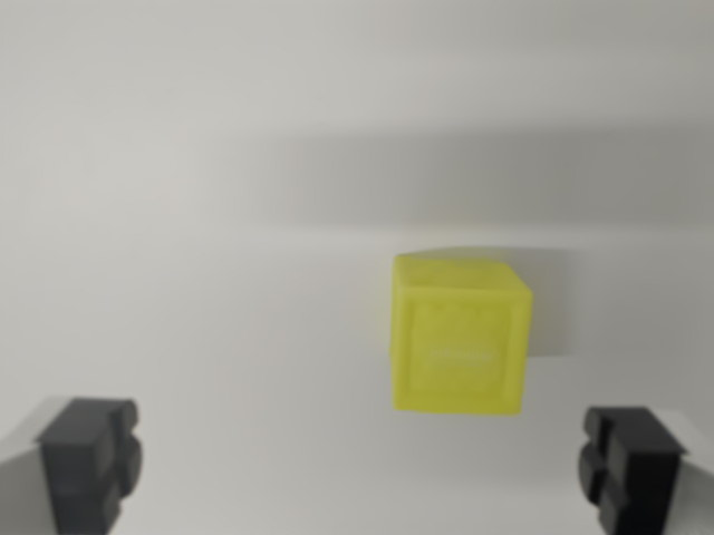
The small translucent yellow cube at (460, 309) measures 5.6 cm across.
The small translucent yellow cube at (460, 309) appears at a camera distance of 22.7 cm.
